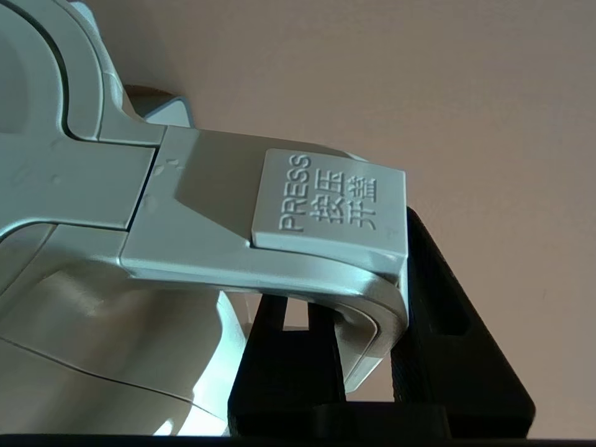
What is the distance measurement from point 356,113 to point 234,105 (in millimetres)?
114

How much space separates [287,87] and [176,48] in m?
0.10

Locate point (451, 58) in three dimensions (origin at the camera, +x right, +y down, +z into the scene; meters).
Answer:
(0.108, -0.116, 0.275)

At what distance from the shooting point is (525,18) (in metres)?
0.24

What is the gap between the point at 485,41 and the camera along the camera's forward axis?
261 mm

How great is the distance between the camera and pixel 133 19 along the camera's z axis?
34.7cm

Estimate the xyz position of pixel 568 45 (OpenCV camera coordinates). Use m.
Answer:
(0.174, -0.115, 0.244)

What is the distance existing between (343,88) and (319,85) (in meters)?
0.02

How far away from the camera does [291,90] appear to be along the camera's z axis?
337 mm

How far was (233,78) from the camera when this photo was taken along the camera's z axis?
0.35m

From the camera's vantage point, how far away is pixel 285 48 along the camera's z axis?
0.32 meters

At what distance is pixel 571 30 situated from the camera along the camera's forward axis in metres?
0.24

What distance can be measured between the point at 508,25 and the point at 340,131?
14.5 cm

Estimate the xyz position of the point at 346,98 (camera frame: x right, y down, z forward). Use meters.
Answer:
(0.039, -0.101, 0.322)

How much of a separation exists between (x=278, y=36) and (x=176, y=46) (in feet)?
0.31

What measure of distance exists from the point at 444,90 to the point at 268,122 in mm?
155

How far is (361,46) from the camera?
0.29 meters

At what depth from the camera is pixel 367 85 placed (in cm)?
30.9
